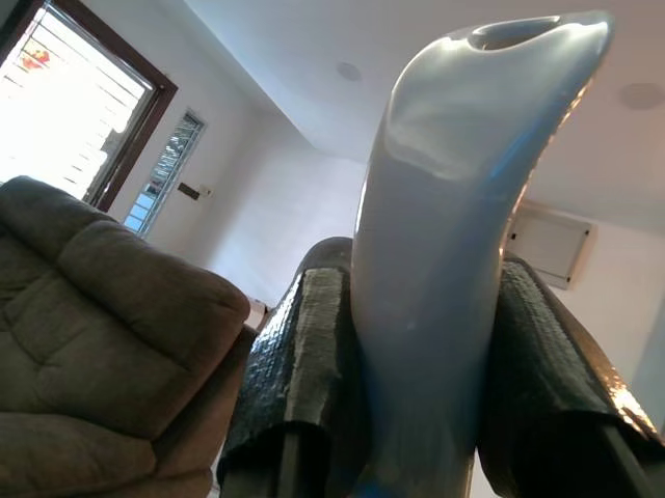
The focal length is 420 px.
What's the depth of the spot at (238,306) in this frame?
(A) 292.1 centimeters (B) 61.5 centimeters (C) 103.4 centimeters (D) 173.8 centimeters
(C)
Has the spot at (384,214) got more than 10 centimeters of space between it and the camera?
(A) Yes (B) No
(B)
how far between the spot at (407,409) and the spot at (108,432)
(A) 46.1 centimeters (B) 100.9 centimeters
(B)
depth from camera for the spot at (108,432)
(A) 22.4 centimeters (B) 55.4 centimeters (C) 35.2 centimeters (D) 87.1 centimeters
(D)
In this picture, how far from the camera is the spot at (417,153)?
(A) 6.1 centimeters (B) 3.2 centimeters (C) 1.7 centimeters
(A)
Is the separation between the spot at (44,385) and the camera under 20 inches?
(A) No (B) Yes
(A)
